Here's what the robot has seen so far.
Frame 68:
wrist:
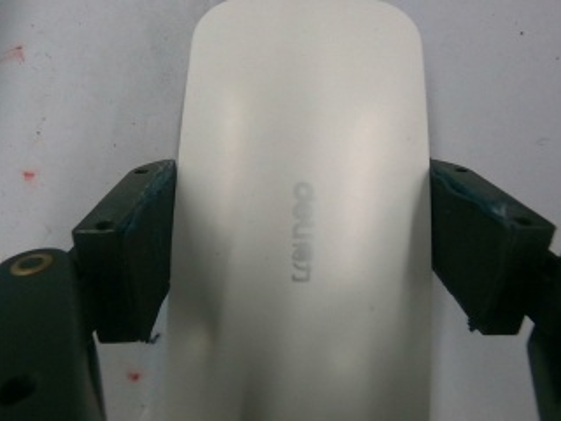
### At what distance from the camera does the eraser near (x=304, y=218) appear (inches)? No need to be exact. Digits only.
4

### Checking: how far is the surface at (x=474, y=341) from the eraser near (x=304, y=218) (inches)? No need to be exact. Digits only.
3

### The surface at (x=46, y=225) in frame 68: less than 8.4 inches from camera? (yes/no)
yes

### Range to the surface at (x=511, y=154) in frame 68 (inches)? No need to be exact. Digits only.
5

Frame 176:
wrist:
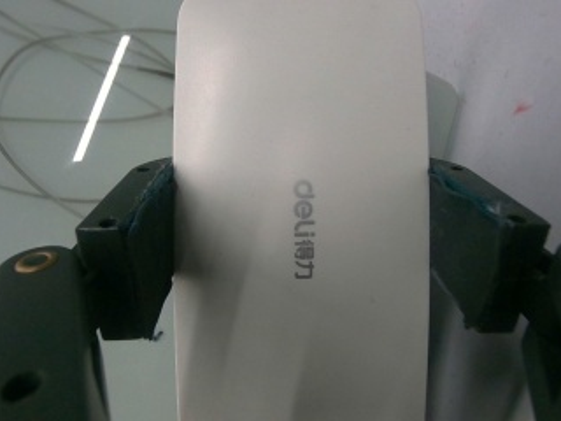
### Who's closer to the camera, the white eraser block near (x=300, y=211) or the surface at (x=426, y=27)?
white eraser block near (x=300, y=211)

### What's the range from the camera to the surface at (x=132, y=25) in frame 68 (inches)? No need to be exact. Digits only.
5

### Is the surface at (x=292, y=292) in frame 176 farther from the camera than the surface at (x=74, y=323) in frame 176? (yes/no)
yes

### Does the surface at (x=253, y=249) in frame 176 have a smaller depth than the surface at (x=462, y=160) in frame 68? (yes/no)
yes

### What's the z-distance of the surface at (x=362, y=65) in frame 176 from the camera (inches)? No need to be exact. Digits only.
4

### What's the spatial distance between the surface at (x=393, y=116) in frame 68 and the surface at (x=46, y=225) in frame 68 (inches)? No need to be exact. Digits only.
4

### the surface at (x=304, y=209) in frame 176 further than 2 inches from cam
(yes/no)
yes

